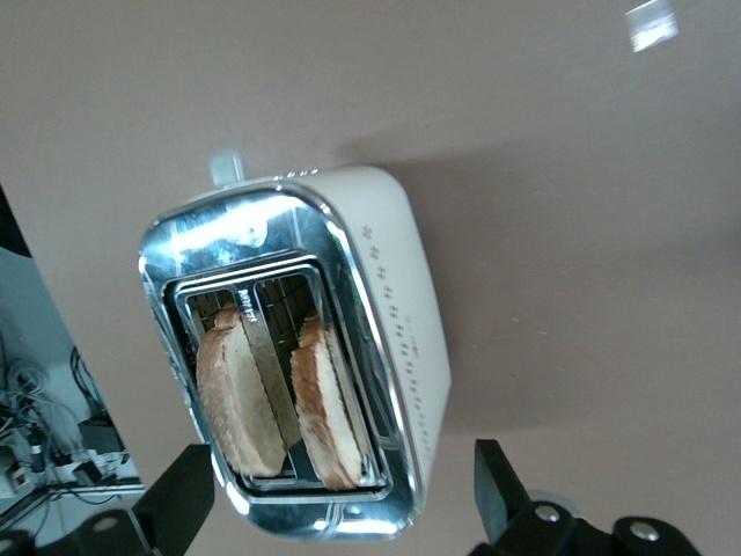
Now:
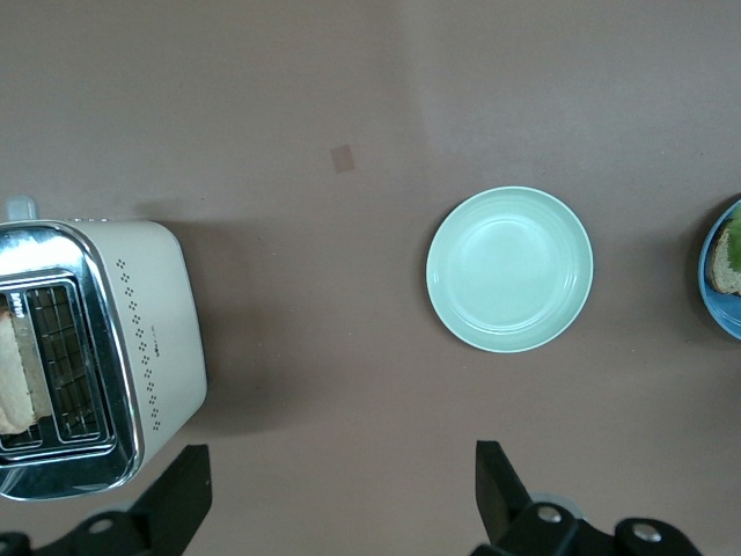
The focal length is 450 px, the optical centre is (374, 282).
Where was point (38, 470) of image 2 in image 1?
[296, 511]
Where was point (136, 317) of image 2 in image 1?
[393, 309]
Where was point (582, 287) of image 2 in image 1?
out of view
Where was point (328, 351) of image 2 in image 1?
[618, 326]
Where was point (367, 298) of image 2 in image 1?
[686, 245]
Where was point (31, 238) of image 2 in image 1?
[255, 207]
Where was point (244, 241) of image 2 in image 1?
[491, 179]
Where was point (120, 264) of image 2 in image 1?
[367, 234]
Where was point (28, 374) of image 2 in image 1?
[270, 394]
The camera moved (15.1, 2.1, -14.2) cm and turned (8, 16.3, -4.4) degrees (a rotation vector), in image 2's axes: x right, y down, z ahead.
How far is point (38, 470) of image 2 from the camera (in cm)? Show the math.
Same point in image 1: (296, 511)
Lens distortion: small
Without the rotation = (296, 511) rotated by (-8, -16.3, 4.4) degrees = (113, 615)
Shift in y = 615 - 470 = 145 px
Pixels from centre = 615 - 282 = 333 px
Depth = (focal length * move down - pixels from centre * move ahead) / shift = (450 * 2.1 - 333 * (-14.2)) / 145 = (945 - (-4728.6)) / 145 = 5673.6 / 145 = 39.1 cm
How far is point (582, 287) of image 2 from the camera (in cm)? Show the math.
Same point in image 1: out of view, so can't triangulate
Estimated depth ~ 54.4 cm
